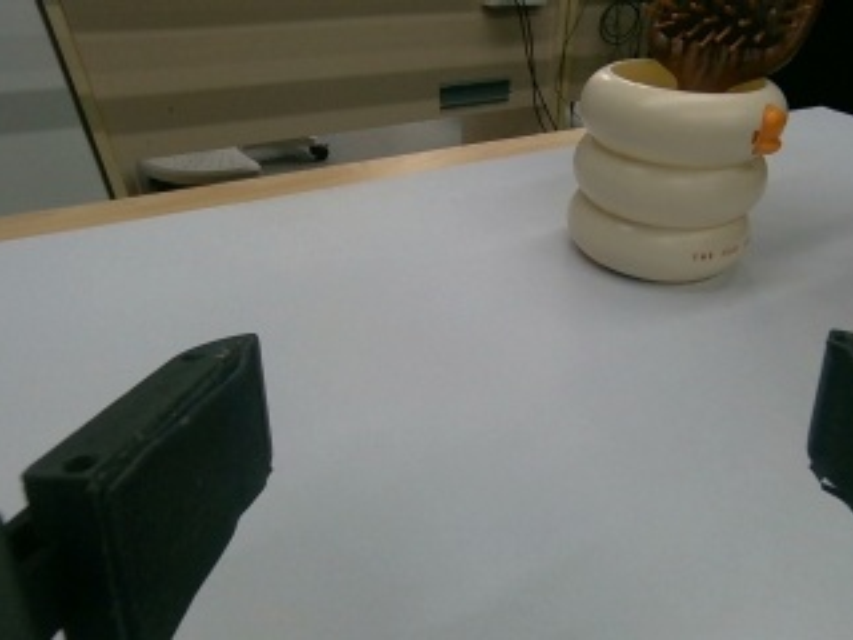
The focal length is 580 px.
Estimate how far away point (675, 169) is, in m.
0.278
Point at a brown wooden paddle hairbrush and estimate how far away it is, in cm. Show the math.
Position in the image: (723, 41)
Opposite edges: (651, 46), (798, 46)
Size in the image = 798 - 651 = 147 px
True size ≈ 6.9 cm
Depth = focal length · true size / size in the image = 580 · 6.9 / 147 = 27.2 cm
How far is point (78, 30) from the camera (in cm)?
108.5
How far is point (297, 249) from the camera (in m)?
0.339
